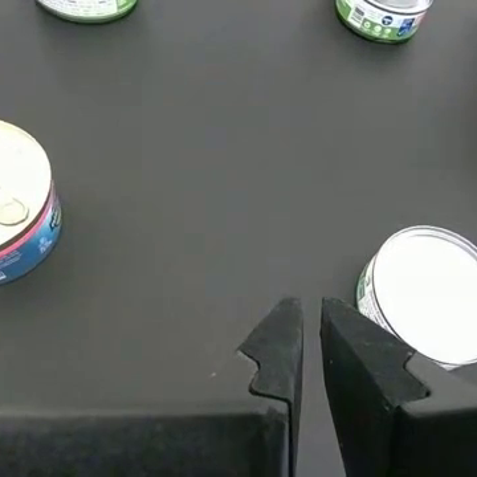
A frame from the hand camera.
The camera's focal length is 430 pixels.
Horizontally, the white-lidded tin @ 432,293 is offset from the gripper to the right.
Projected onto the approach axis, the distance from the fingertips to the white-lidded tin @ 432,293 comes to 127 mm.
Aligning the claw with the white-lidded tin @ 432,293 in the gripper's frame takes 83 mm to the right and 61 mm down.
